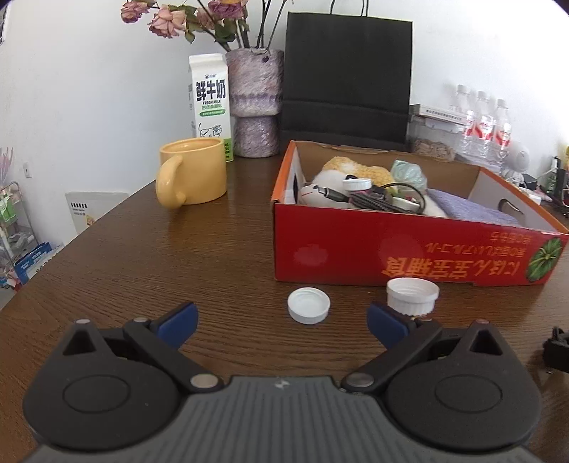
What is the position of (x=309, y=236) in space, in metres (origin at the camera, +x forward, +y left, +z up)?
(0.188, -0.019, 0.001)

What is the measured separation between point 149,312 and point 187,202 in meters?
0.20

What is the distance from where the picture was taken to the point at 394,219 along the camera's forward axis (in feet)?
0.57

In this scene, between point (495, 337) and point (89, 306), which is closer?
point (495, 337)

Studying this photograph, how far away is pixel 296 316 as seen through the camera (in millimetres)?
179

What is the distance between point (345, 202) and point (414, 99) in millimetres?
474

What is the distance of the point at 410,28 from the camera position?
34.3cm

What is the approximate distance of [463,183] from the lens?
14.43 inches

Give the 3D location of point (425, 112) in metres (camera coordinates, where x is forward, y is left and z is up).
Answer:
(0.384, -0.254, 0.224)

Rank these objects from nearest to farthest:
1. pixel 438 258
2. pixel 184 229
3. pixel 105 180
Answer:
pixel 438 258
pixel 184 229
pixel 105 180

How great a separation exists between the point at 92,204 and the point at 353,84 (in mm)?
993

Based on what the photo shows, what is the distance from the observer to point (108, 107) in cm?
64.5

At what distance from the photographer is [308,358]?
15.5 cm

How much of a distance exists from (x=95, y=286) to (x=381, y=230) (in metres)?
0.25

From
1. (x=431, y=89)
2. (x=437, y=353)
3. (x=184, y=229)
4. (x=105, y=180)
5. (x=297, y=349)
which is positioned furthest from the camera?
(x=105, y=180)

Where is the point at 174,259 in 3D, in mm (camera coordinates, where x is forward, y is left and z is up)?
(242, 105, -21)

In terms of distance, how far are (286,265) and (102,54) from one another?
3.009 feet

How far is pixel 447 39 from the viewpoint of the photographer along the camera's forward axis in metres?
0.41

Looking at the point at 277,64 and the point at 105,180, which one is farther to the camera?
the point at 105,180

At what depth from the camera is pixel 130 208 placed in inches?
13.54

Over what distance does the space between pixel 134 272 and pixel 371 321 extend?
0.21 m

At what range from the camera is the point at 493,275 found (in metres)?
0.19

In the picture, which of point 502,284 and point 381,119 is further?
point 381,119
